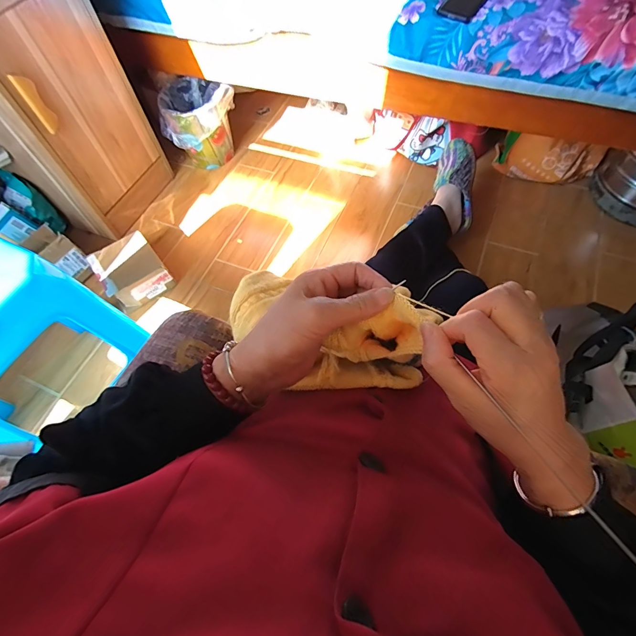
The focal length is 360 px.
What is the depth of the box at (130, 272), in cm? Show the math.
Opposite edges: (113, 243), (148, 302)
True size: about 20.5 cm
Apparent size = sqrt((148 - 113)^2 + (302 - 243)^2) = 69 px
Distance = focal length * true size / apparent size = 360 * 20.5 / 69 = 107.0 cm
